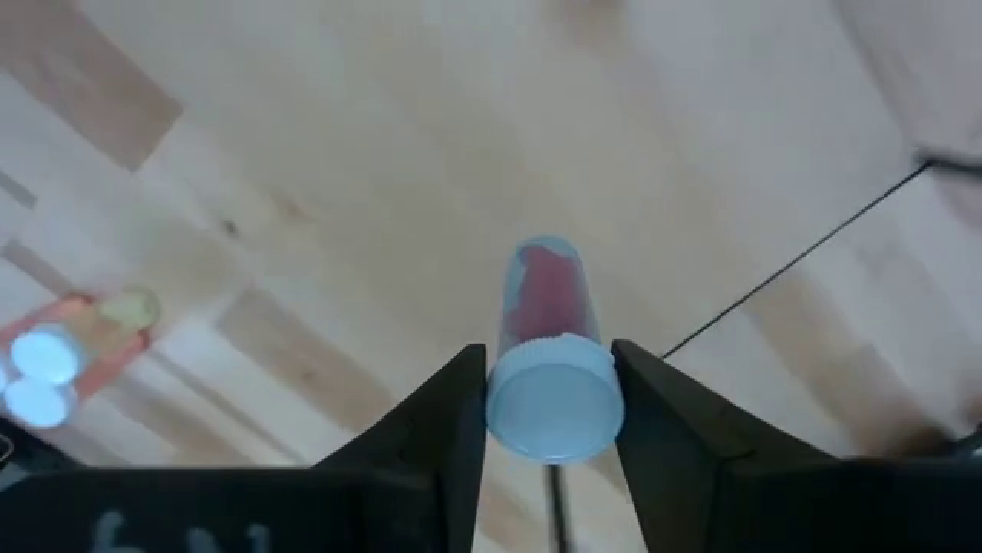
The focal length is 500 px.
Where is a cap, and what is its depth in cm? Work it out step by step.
Location: (554, 413)
Opposite edges: (487, 415), (619, 387)
Span in the image = sqrt((619 - 487)^2 + (415 - 387)^2) = 135 px
Real span ≈ 2.5 cm
Depth = focal length * real span / span in the image = 500 * 2.5 / 135 = 9.3 cm
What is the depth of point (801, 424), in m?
0.305
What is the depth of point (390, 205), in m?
0.244
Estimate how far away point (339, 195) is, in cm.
24.5
